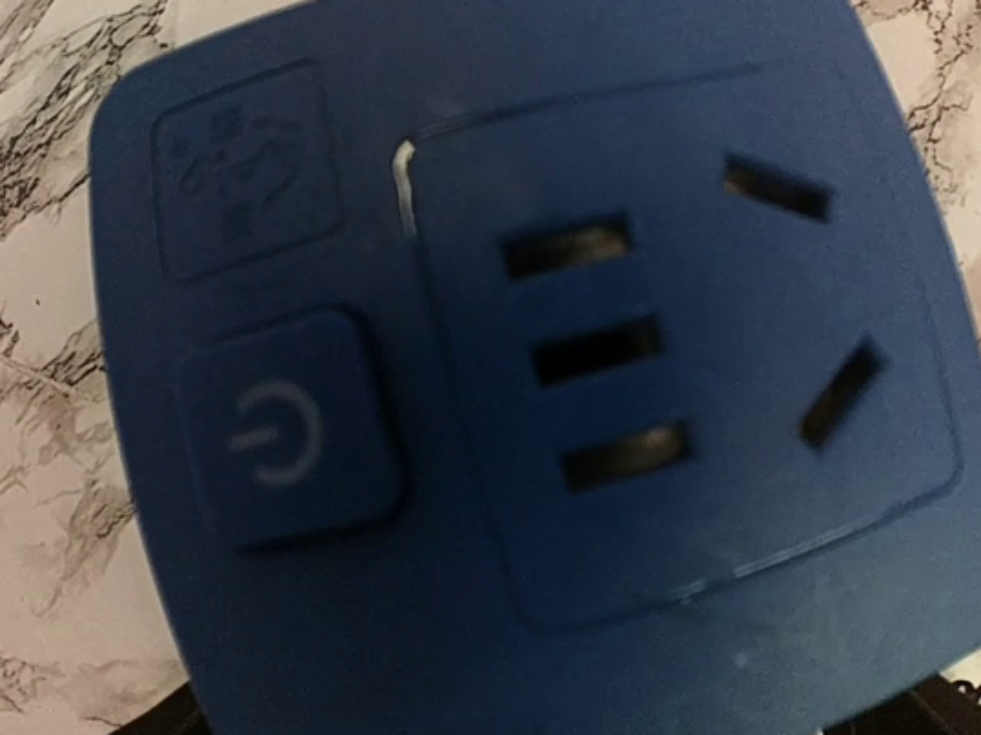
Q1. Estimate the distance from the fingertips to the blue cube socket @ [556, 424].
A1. about 76 mm

